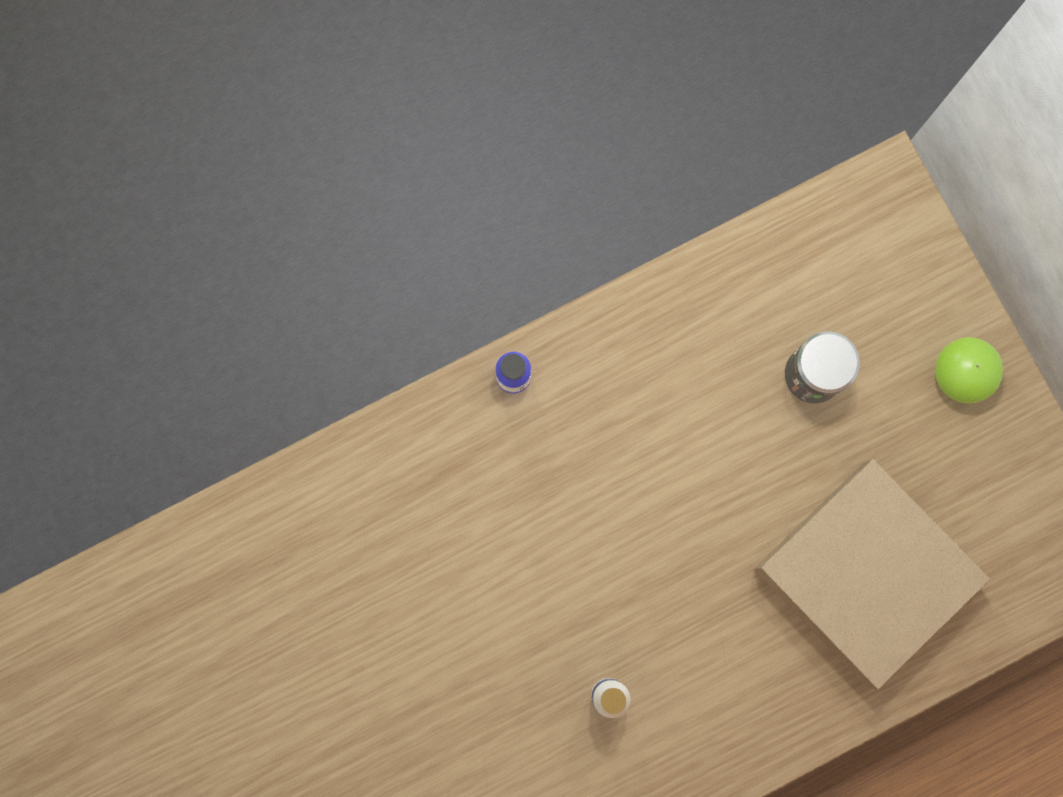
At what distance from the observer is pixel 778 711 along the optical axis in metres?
2.08

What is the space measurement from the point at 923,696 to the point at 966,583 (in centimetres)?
15.8

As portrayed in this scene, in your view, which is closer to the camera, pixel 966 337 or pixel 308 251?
pixel 966 337

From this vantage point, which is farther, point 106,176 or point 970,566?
point 106,176

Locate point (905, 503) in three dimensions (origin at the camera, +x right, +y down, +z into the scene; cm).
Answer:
(44.8, 12.6, 204.8)

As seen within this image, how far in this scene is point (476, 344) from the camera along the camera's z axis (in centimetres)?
294.7

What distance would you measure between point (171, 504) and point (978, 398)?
1.43m

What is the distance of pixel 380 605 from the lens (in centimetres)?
209.9

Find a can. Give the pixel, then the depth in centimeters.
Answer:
(822,367), 202.6 centimeters

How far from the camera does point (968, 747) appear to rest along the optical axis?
197.2cm

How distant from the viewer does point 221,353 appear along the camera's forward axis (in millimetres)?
2943

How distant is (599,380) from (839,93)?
1108mm

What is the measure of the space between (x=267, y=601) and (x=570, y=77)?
4.196 feet

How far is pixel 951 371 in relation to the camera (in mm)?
2071

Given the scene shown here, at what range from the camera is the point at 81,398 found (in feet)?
9.62

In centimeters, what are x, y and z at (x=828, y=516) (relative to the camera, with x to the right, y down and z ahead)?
(35.5, 14.1, 204.6)

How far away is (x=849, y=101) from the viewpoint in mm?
3002
